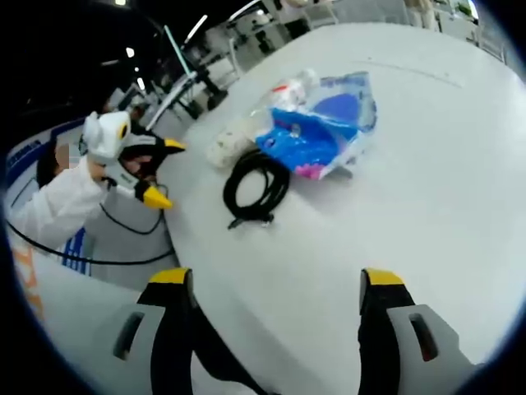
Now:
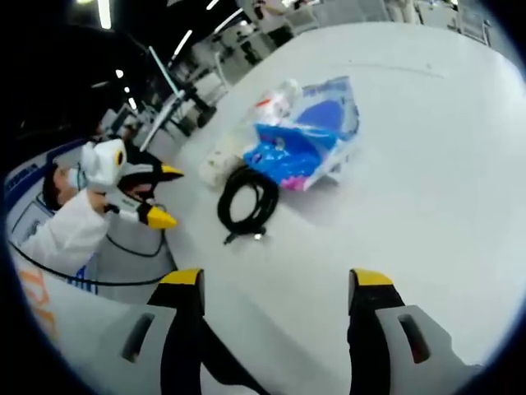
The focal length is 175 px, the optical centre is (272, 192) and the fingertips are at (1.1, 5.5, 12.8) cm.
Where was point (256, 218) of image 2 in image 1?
[264, 204]
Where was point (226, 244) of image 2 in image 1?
[230, 229]
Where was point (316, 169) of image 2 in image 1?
[333, 158]
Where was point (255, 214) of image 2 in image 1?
[263, 200]
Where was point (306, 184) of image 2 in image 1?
[322, 173]
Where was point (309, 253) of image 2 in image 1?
[317, 244]
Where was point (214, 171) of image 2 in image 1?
[222, 153]
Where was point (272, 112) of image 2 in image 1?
[288, 99]
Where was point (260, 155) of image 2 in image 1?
[273, 140]
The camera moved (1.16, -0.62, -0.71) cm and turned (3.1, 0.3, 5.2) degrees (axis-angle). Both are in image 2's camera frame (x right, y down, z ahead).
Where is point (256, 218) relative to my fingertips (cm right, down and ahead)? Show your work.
Same point in image 1: (264, 204)
Lens distortion: too large to triangulate
Depth: about 21.9 cm
Right of the camera = (x - centre x) * depth / focal length = (256 - 272) * 21.9 / 175 = -2.0 cm
Down from the camera = (y - centre y) * depth / focal length = (218 - 192) * 21.9 / 175 = 3.3 cm
Offset = (right, down, depth) - fingertips = (-2.0, 3.3, 21.9) - (1.1, 5.5, 12.8) = (-3.1, -2.2, 9.1) cm
Between the fingers? no
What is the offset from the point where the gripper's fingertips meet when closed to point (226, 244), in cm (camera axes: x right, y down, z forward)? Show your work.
Same point in image 1: (230, 229)
Lens distortion: small
Corrected for the turn = (230, 229) rotated by (-3.1, -0.3, -5.2) degrees = (232, 243)
Disparity in x = 232 - 226 = 6 px, too small to triangulate
Depth: about 24.3 cm
Right of the camera: about -6.8 cm
Down from the camera: about 7.7 cm
Offset = (right, down, depth) - fingertips = (-6.8, 7.7, 24.3) - (1.1, 5.5, 12.8) = (-7.9, 2.2, 11.5) cm
Between the fingers? no
